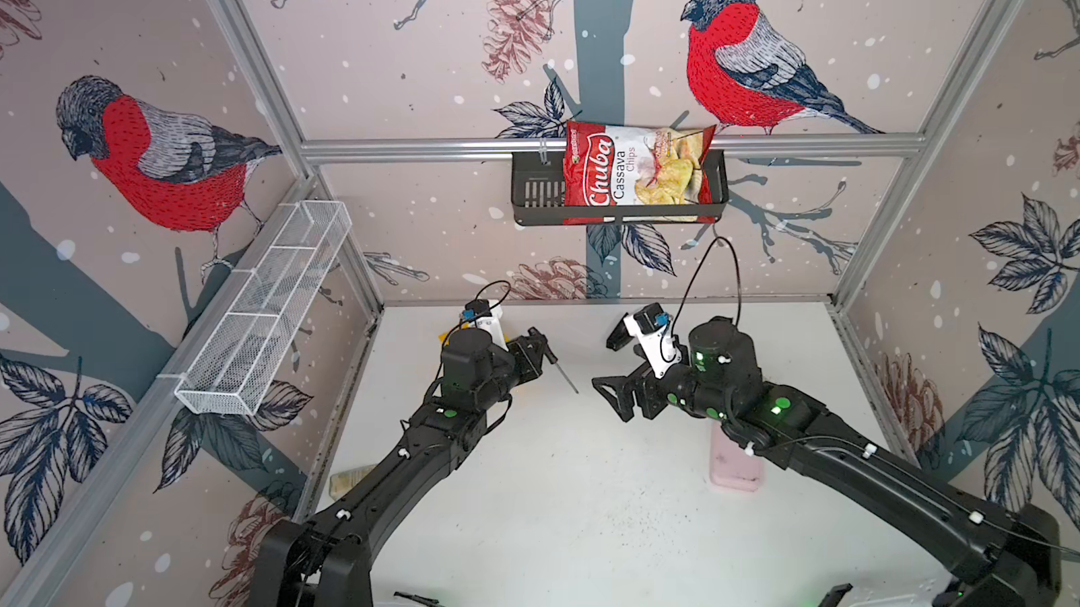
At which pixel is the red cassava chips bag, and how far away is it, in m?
(642, 165), 0.885 m
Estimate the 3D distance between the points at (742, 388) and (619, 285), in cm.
72.5
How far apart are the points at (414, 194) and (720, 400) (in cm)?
79.7
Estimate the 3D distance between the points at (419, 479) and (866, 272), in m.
1.12
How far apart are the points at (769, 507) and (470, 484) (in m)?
0.55
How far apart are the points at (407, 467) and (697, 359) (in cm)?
34.5
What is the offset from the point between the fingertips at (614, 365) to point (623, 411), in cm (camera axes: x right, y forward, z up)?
0.6, -8.5, -5.7
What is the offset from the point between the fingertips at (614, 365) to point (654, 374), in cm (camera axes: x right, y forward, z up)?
4.7, -9.6, -0.7
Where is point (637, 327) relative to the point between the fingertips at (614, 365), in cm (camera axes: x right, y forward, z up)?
2.4, -9.8, 5.4
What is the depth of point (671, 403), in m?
0.64
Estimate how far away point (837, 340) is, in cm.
116.7
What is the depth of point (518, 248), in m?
1.15
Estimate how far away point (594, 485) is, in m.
0.92
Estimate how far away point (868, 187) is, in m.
1.04
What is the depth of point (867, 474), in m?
0.48
